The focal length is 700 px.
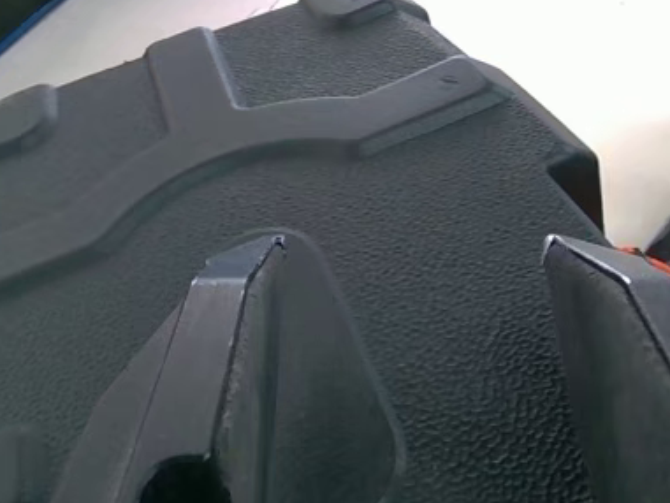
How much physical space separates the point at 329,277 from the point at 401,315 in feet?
0.055

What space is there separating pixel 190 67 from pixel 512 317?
117 millimetres

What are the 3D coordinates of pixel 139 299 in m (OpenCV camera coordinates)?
(-0.039, 0.010, 0.140)

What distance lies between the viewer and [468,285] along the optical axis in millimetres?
124

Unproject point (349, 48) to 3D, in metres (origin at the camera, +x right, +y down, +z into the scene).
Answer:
(0.004, -0.054, 0.182)

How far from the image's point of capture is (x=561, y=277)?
0.104 meters

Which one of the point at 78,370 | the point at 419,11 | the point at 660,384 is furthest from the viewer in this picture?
the point at 419,11

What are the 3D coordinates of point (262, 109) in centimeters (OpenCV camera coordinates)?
(-1.7, -3.4, 16.6)

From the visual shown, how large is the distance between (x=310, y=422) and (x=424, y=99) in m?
0.080

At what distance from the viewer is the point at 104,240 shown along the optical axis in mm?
147

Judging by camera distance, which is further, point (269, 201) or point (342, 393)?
point (269, 201)

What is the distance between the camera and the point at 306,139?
15.4cm

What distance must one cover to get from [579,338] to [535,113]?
0.232 feet

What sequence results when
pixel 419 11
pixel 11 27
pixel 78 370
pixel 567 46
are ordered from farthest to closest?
1. pixel 11 27
2. pixel 567 46
3. pixel 419 11
4. pixel 78 370

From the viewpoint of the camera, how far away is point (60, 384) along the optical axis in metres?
0.133

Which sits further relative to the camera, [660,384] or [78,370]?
[78,370]

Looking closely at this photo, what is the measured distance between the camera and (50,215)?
6.29 inches

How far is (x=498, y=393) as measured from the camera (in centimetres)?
11.0

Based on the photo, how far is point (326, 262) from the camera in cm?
13.3

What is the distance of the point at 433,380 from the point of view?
11.4 centimetres

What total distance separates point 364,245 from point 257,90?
0.065 meters

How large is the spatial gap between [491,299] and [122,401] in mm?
72

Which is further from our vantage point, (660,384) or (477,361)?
(477,361)
